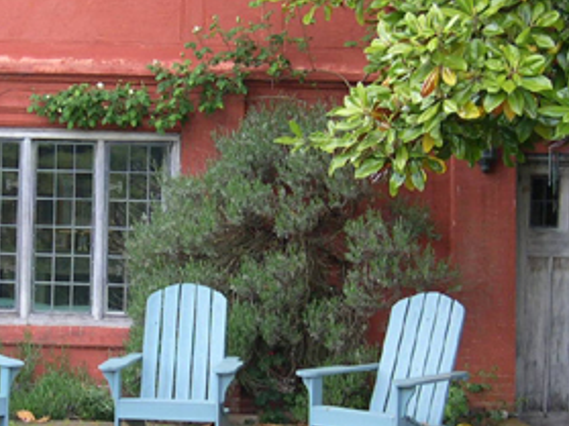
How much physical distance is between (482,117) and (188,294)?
8.64ft

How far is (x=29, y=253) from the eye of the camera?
10100mm

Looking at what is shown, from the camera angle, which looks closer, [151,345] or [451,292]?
[151,345]

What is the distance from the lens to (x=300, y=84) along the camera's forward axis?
1018cm

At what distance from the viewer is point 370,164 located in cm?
667

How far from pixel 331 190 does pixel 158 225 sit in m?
1.30

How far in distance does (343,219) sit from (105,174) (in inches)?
78.6

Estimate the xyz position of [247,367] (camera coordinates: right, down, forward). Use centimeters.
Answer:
(-27, 116, 943)

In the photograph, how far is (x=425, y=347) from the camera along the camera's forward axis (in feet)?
26.9

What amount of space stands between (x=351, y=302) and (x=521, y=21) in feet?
11.3

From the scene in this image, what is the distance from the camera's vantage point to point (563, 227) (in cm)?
1052

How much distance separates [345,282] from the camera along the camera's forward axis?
9.34 meters

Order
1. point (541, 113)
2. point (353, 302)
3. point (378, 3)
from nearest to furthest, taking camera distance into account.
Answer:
point (541, 113) < point (378, 3) < point (353, 302)

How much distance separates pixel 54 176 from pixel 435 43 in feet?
15.7

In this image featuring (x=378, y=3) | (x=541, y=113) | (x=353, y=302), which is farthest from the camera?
(x=353, y=302)

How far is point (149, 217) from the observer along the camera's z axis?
33.3 ft

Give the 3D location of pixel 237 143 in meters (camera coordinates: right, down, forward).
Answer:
(-0.35, -0.51, 9.45)

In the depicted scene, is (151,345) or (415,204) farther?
(415,204)

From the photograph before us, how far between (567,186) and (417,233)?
1.63 m

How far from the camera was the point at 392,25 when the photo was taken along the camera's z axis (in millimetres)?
6713

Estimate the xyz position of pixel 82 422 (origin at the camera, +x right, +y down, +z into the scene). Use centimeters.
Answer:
(-148, 154, 914)

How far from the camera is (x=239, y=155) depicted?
9363 mm
